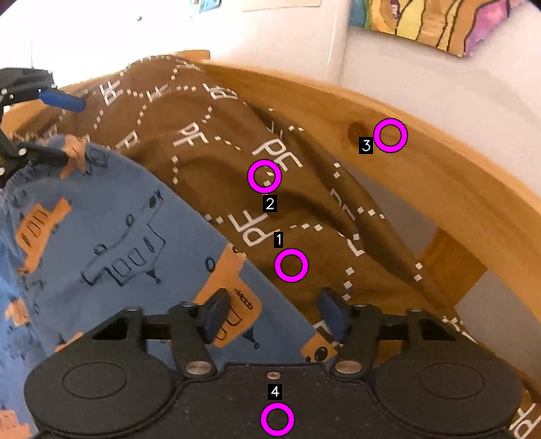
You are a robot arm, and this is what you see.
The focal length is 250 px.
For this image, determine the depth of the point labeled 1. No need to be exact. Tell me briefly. Roughly 165 mm from the viewpoint.
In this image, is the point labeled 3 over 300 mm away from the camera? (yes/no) no
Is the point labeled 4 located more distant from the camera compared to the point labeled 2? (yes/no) no
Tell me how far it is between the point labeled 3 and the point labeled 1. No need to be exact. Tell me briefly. roughly 117 mm
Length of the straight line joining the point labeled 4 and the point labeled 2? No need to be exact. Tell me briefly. Somewhere around 162 mm.
